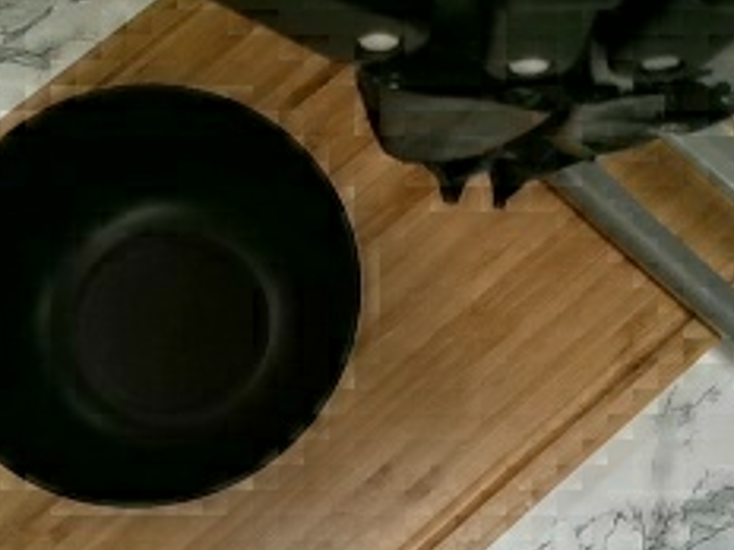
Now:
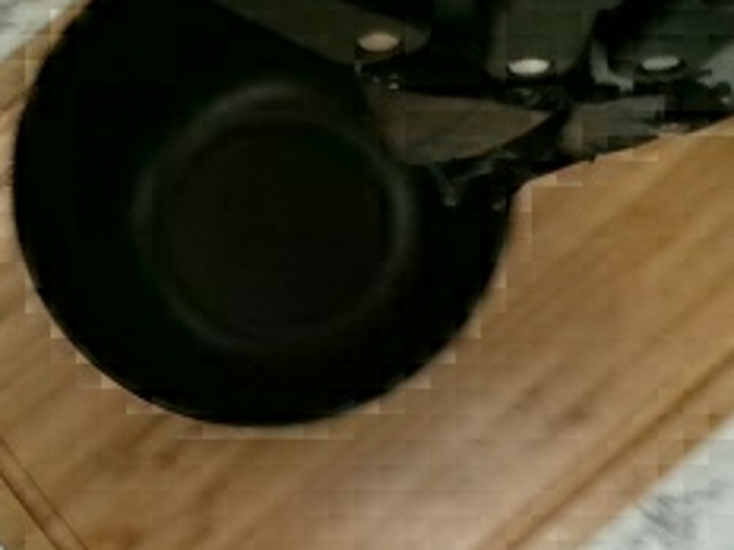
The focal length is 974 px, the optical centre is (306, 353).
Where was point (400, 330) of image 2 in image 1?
[267, 416]
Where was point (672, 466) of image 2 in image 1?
[503, 531]
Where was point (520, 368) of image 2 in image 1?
[373, 448]
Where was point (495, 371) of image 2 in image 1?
[351, 450]
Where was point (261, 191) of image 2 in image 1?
[149, 293]
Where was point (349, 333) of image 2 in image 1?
[225, 418]
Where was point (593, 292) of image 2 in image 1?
[435, 381]
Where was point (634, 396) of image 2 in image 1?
[470, 472]
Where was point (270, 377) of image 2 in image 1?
[153, 458]
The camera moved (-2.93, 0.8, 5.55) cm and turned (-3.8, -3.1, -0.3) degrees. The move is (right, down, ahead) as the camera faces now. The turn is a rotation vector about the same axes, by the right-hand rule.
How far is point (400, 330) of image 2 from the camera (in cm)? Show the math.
Match in image 1: (267, 416)
Lens distortion: small
With the camera's turn undone = (267, 416) rotated by (3.8, 3.1, 0.3) degrees = (320, 351)
Disparity in x = 320 - 400 = -80 px
Pixels from centre = 320 - 306 = 14 px
Depth = (focal length * move right - pixels from centre * move ahead) / disparity = (974 * (-2.93) - 14 * 5.55) / (-80) = (-2853.82 - 77.7) / (-80) = -2931.52 / (-80) = 36.6 cm
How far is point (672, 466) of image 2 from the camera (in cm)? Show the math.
Match in image 1: (503, 531)
Lens distortion: small
With the camera's turn undone = (503, 531) rotated by (3.8, 3.1, 0.3) degrees = (556, 468)
Disparity in x = 556 - 672 = -116 px
Pixels from centre = 556 - 306 = 250 px
Depth = (focal length * move right - pixels from centre * move ahead) / disparity = (974 * (-2.93) - 250 * 5.55) / (-116) = (-2853.82 - 1387.5) / (-116) = -4241.32 / (-116) = 36.6 cm
